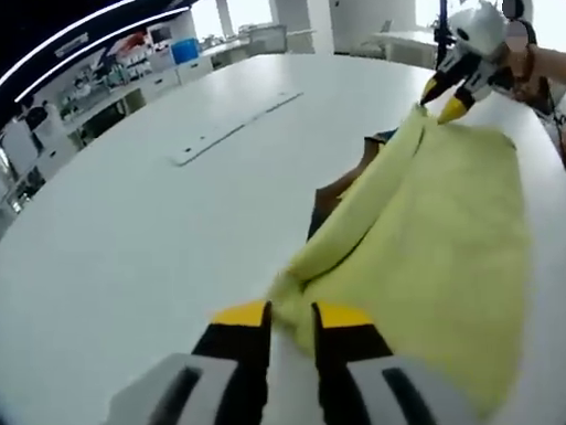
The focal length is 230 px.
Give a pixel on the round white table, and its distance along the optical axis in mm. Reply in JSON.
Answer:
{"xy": [125, 244], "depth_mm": 222}

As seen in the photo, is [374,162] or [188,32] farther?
[188,32]

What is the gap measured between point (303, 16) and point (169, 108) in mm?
4120

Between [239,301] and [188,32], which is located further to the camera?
[188,32]

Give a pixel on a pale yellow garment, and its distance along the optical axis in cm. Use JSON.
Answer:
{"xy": [445, 233], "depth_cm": 16.2}

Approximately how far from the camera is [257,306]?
10.3 cm

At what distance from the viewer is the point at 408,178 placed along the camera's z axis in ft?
0.699

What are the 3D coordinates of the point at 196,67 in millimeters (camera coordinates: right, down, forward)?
(-885, -1457, 1922)

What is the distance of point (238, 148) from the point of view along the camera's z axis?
0.316 meters

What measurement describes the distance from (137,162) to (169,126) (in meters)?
0.135

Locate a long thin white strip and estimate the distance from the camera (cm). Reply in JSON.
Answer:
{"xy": [235, 128], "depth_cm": 36.2}

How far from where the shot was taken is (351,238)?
171 millimetres

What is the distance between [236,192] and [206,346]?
190mm

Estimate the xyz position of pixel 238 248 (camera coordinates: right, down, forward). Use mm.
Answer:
(-38, 31, 197)

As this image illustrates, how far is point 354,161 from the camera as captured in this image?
9.84 inches

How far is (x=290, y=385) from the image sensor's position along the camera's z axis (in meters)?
0.115

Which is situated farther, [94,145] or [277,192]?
[94,145]

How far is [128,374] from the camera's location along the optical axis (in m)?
0.121

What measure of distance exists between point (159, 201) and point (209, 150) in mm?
111

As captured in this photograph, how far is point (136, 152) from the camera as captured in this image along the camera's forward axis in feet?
1.290
